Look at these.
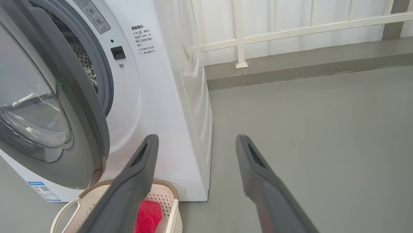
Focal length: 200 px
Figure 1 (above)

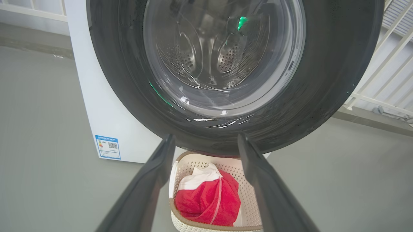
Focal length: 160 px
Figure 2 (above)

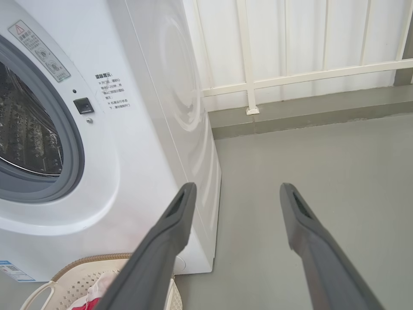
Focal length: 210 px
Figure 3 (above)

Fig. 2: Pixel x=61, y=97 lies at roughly 723 millimetres from the camera.
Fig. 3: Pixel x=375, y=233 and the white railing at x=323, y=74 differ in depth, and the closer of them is pixel x=375, y=233.
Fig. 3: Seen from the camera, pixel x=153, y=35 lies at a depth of 342 millimetres.
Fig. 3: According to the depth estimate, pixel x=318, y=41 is 962 millimetres from the camera.
